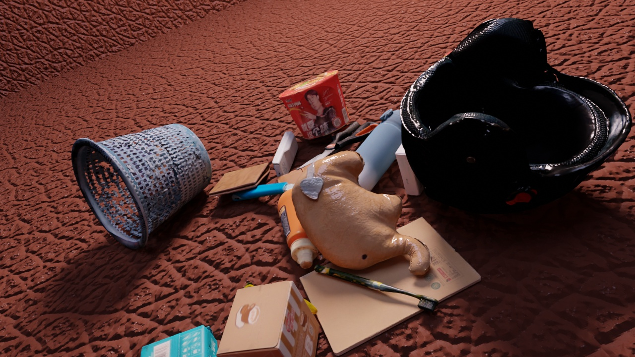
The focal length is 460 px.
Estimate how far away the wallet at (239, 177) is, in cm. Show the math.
Edges: (209, 196), (269, 162)
Actual span across the view: about 13.8 cm
Span in pixels = sqrt((269 - 209)^2 + (196 - 162)^2) = 69 px
Depth = focal length * actual span / span in pixels = 460 * 13.8 / 69 = 92.0 cm
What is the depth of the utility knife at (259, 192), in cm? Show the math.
Edges: (231, 196), (293, 185)
Actual span across the view: about 11.4 cm
Span in pixels = sqrt((293 - 231)^2 + (196 - 185)^2) = 63 px
Depth = focal length * actual span / span in pixels = 460 * 11.4 / 63 = 83.2 cm
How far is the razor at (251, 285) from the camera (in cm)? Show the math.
Edges: (246, 282), (317, 309)
Actual span across the view: about 10.5 cm
Span in pixels = sqrt((317 - 246)^2 + (309 - 282)^2) = 76 px
Depth = focal length * actual span / span in pixels = 460 * 10.5 / 76 = 63.6 cm
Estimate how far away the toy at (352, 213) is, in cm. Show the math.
Edges: (348, 150), (415, 275)
Actual span across the view: about 20.2 cm
Span in pixels = sqrt((415 - 348)^2 + (275 - 150)^2) = 142 px
Depth = focal length * actual span / span in pixels = 460 * 20.2 / 142 = 65.4 cm
